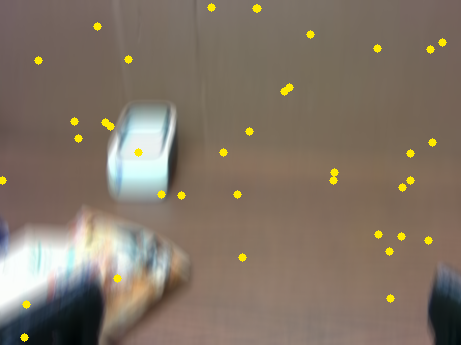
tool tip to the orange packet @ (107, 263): 22.6 cm
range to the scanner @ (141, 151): 49.3 cm
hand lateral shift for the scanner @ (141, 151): Left 18.3 cm
